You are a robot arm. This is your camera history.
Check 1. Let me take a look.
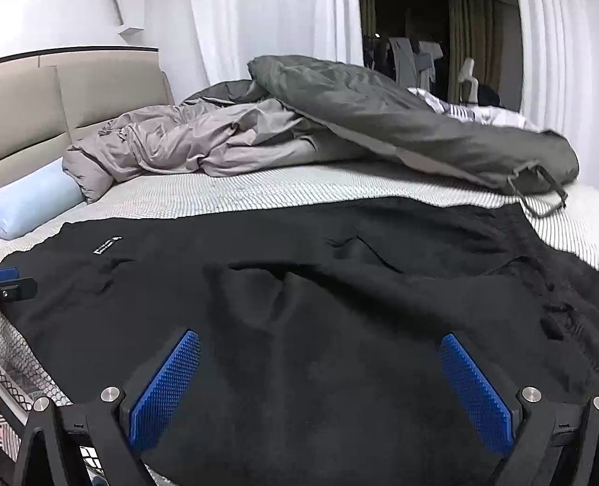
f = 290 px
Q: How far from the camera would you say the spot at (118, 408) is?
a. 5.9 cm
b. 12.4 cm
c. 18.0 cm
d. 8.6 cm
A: a.
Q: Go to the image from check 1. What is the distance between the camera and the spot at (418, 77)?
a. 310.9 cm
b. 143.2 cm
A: a.
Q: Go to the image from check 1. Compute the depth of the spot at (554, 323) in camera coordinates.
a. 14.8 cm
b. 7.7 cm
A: a.
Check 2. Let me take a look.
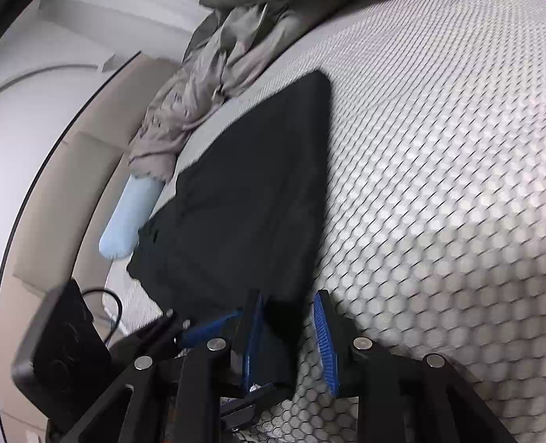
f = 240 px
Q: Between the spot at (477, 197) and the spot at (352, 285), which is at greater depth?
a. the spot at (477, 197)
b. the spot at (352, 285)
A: b.
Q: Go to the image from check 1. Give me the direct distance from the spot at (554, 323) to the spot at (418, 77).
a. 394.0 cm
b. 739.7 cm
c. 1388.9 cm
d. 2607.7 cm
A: a.
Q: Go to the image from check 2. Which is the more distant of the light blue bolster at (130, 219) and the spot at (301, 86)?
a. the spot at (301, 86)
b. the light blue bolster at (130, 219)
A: b.
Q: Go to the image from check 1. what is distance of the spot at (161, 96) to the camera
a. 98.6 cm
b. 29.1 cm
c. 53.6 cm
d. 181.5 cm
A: d.
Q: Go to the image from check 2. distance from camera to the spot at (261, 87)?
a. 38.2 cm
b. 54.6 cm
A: b.
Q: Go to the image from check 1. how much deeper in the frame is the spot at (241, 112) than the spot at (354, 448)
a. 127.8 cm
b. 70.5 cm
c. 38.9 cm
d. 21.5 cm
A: b.
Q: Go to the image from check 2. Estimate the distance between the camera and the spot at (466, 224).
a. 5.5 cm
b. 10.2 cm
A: b.
